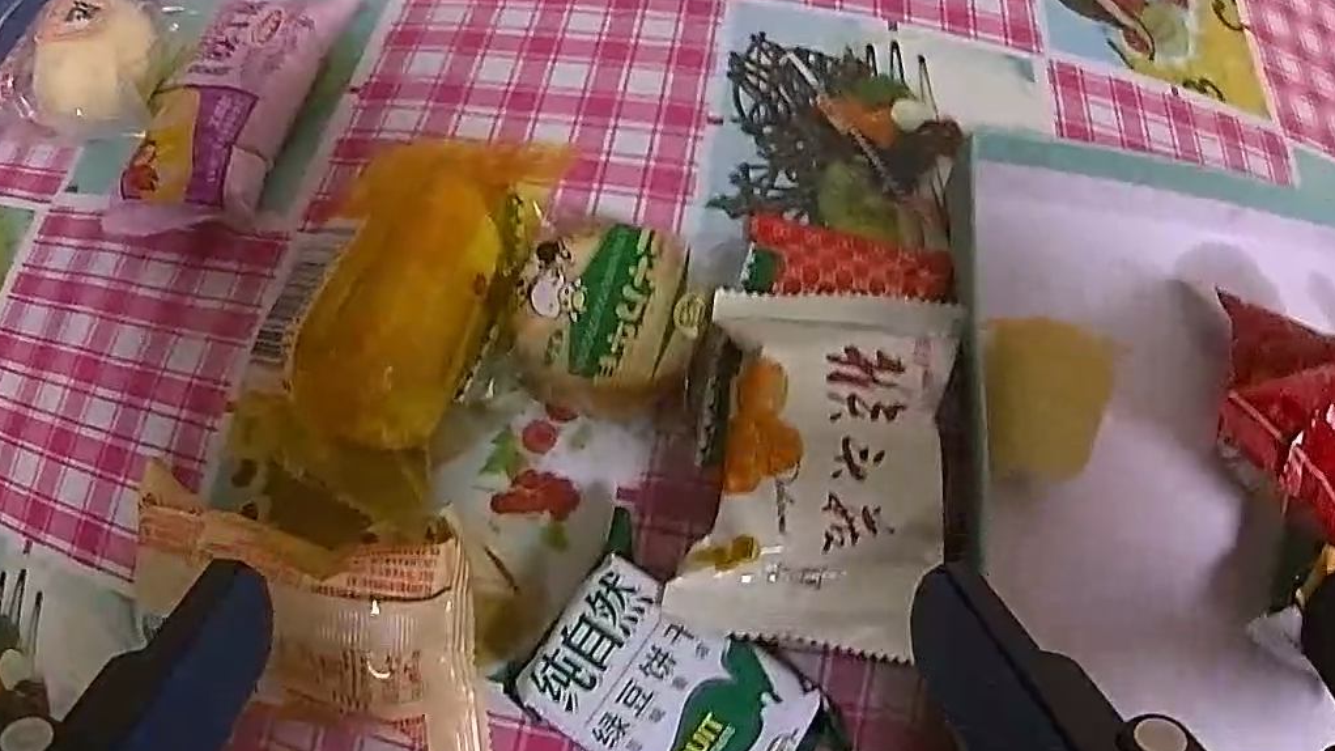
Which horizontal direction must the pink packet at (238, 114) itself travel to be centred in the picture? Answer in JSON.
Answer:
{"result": "right"}
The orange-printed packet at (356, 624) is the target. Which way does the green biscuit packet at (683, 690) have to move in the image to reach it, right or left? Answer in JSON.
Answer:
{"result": "left"}
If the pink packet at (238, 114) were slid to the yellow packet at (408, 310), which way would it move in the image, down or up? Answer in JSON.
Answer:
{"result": "down"}
